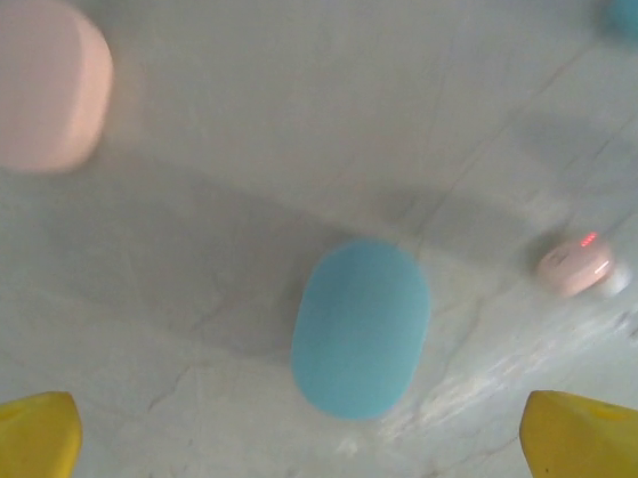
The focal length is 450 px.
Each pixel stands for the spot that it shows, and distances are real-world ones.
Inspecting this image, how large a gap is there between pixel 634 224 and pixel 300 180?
0.375ft

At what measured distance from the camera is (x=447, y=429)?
0.17 metres

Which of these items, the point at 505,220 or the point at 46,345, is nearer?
the point at 505,220

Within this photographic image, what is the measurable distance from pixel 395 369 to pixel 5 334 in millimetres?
161

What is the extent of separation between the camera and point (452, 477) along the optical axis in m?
0.17

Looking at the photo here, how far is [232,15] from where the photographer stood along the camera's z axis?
0.16 m

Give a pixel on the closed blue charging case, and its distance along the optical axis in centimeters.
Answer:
(360, 327), 14.4 centimeters

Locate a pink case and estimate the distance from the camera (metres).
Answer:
(38, 80), 0.142 metres

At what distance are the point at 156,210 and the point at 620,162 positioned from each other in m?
0.16

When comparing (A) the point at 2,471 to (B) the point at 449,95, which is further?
(B) the point at 449,95

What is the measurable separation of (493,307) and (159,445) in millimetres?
143

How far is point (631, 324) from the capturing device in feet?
0.52

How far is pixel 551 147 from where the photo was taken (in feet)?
0.51

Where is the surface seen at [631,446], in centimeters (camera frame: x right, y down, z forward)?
(4.6, 3.1, 6.7)

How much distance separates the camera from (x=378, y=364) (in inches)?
5.70

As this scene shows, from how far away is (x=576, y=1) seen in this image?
150 millimetres

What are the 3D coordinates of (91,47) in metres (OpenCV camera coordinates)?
(-0.076, -0.064, 0.146)

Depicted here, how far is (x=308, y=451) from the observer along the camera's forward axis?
174 millimetres

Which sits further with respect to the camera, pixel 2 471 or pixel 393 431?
pixel 393 431
